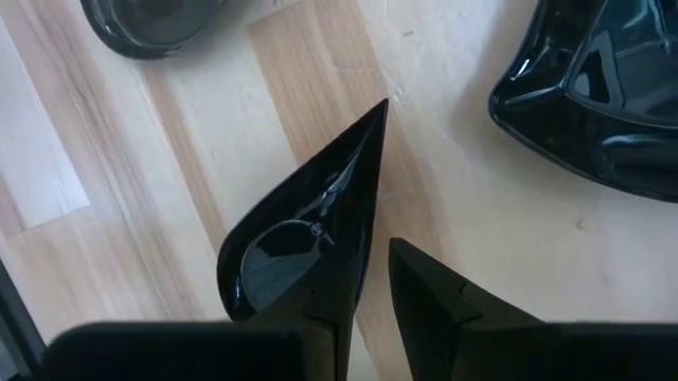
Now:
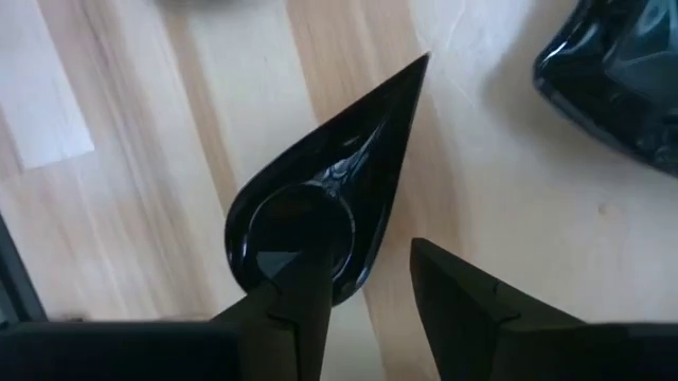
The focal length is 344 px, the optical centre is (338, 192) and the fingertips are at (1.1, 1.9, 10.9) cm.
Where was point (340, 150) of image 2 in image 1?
[319, 189]
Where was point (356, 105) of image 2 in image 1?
[329, 147]
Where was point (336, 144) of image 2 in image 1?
[315, 183]
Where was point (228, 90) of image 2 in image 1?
[210, 140]
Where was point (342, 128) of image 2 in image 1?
[320, 168]
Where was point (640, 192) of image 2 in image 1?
[612, 206]
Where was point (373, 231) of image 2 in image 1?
[357, 258]
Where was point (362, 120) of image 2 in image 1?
[337, 160]
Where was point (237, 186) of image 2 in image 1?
[227, 230]
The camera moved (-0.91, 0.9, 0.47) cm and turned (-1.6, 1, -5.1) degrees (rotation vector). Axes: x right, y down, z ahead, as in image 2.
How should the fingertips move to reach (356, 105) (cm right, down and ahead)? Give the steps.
Match in image 1: (329, 147)
Lens distortion: small
Corrected for the turn = (329, 147) rotated by (1.6, -1, 5.1) degrees = (327, 136)
Disparity in y = 136 − 105 = 31 px
Pixels from centre = 136 − 192 = -56 px
Depth = (focal length × move down − pixels from centre × move ahead) / disparity = (344 × 0.9 − (-56) × 0.47) / 31 = (309.6 − (-26.32)) / 31 = 335.92 / 31 = 10.8 cm
Right of the camera = (x − centre x) × depth / focal length = (356 − 338) × 10.8 / 344 = 0.6 cm
Down from the camera = (y − centre y) × depth / focal length = (105 − 192) × 10.8 / 344 = -2.7 cm
Offset = (right, down, depth) − fingertips = (0.6, -2.7, 10.8) − (1.1, 1.9, 10.9) = (-0.5, -4.6, -0.1) cm
Is that point where the fingertips would close? no
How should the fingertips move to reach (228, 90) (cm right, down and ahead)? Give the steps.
Match in image 1: (210, 140)
Lens distortion: small
Corrected for the turn = (210, 140) rotated by (1.6, -1, 5.1) degrees = (208, 118)
Disparity in y = 118 − 90 = 28 px
Pixels from centre = 118 − 192 = -74 px
Depth = (focal length × move down − pixels from centre × move ahead) / disparity = (344 × 0.9 − (-74) × 0.47) / 28 = (309.6 − (-34.78)) / 28 = 344.38 / 28 = 12.3 cm
Right of the camera = (x − centre x) × depth / focal length = (228 − 338) × 12.3 / 344 = -3.9 cm
Down from the camera = (y − centre y) × depth / focal length = (90 − 192) × 12.3 / 344 = -3.6 cm
Offset = (right, down, depth) − fingertips = (-3.9, -3.6, 12.3) − (1.1, 1.9, 10.9) = (-5.0, -5.5, 1.4) cm
Is that point where the fingertips would close? no
